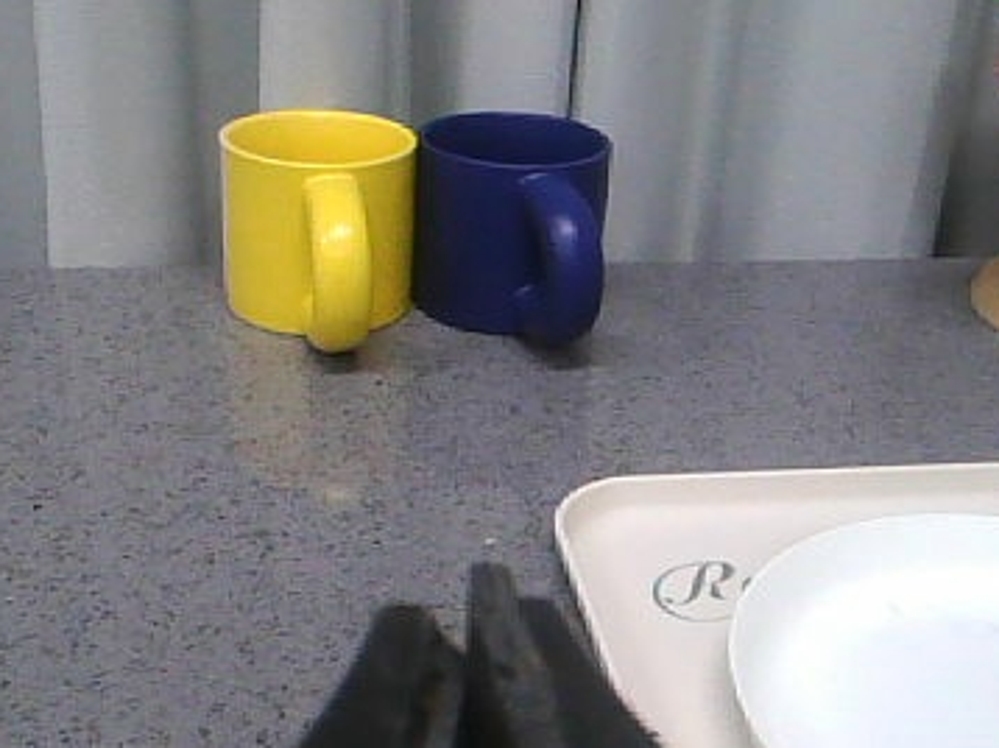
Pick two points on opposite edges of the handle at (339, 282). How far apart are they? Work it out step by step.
Real span ≈ 7.4 cm
Edges: (337, 174), (341, 350)
Apparent span = √((341 - 337)² + (350 - 174)²) = 176 px
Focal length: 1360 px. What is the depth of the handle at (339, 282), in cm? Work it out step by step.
Distance from the camera = focal length · real span / apparent span = 1360 · 7.4 / 176 = 57.2 cm
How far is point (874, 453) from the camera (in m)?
0.54
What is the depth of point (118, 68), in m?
0.64
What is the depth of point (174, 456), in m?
0.51
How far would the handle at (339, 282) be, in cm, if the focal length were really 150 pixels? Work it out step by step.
Distance from the camera = focal length · real span / apparent span = 150 · 7.4 / 176 = 6.3 cm
